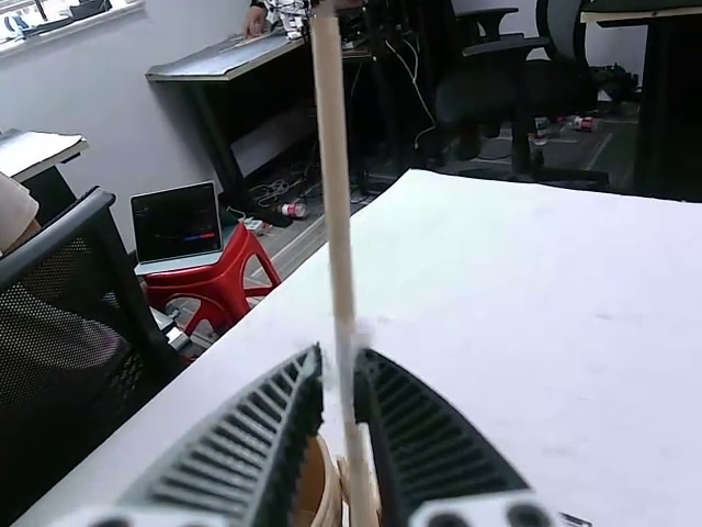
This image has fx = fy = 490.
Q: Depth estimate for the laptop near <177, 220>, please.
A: 1.35m
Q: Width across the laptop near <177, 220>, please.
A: 0.24m
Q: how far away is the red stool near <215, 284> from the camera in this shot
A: 1.29m
